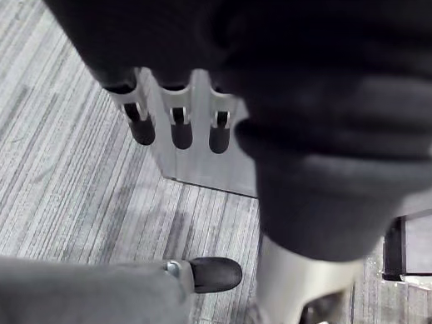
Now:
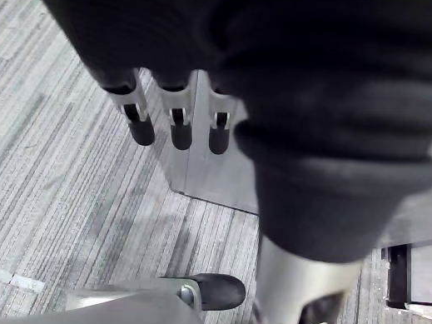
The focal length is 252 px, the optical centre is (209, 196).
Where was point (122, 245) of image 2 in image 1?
[117, 234]
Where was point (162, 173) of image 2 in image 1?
[153, 160]
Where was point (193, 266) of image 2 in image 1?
[189, 251]
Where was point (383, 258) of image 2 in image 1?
hidden
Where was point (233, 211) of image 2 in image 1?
[226, 195]
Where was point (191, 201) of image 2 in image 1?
[183, 186]
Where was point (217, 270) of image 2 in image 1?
[213, 253]
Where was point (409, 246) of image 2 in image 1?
[403, 218]
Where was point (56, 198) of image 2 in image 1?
[47, 191]
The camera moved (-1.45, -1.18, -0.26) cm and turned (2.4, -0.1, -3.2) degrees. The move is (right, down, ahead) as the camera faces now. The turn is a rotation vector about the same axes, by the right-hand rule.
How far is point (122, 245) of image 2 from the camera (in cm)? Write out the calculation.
Match in image 1: (117, 234)
Lens distortion: small
Without the rotation = (117, 234) rotated by (-2.4, 0.1, 3.2) degrees = (115, 240)
Parallax in x = 115 - 122 = -7 px, too small to triangulate
Depth ~ 51.8 cm
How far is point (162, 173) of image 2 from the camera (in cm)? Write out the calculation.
Match in image 1: (153, 160)
Lens distortion: small
Without the rotation = (153, 160) rotated by (-2.4, 0.1, 3.2) degrees = (156, 168)
Parallax in x = 156 - 162 = -6 px, too small to triangulate
Depth ~ 57.3 cm
